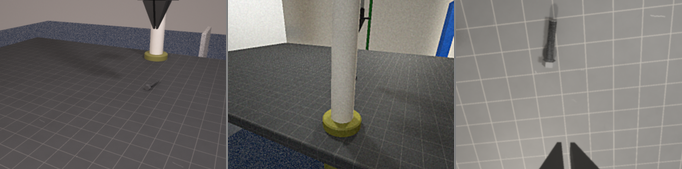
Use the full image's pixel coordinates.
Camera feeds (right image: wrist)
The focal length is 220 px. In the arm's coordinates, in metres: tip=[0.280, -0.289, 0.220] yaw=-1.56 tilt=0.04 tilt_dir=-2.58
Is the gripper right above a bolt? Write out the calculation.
Bolt: pixel (550, 45)
Where the gripper would land: (554, 52)
Gap right in the image ~ -0.006 m
Gap up in the image ~ 0.014 m
Image right, in the arm's axes = (cos(yaw), sin(yaw)) = (cos(-1.56), sin(-1.56)) = (0.011, -1.000)
Image up, in the arm's axes = (-sin(yaw), cos(yaw)) = (1.000, 0.011)
Move = gap right * image right + gap up * image up = -0.006 * (0.011, -1.000) + 0.014 * (1.000, 0.011) = (0.014, 0.006) m
New position = tip + move = (0.280, -0.289) + (0.014, 0.006) = (0.294, -0.283) m
Length of the move = sqrt(0.014**2 + 0.006**2) = 0.015 m
Lined up (within 0.02 m)? 0.015 < 0.02, so yes
